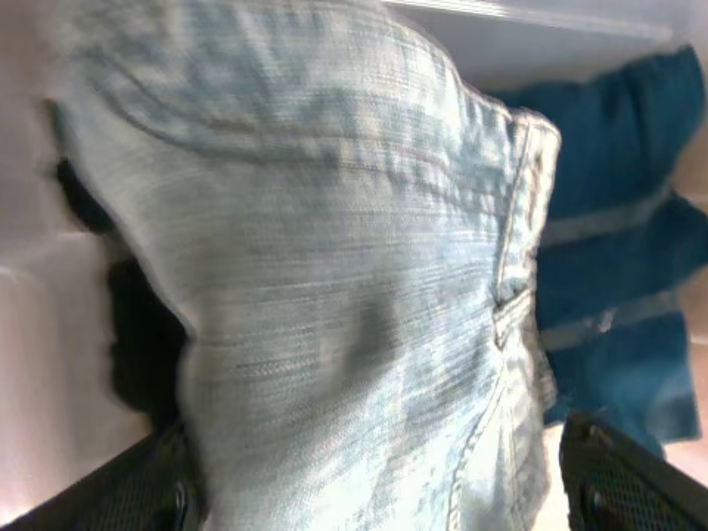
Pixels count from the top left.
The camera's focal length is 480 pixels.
The range from the camera to the surface at [688, 339] is 268 mm.
The distance between the lens and the dark blue garment at pixel [623, 251] is 251 mm.
The dark blue garment at pixel [623, 251] and the surface at [111, 506] sit about 261 mm from each other.
In the comparison between the surface at [118, 508] and the surface at [611, 71], the closer to the camera is the surface at [118, 508].
The surface at [111, 506] sits 67 mm from the camera.
In camera coordinates, the surface at [539, 68] has a depth of 224 mm.
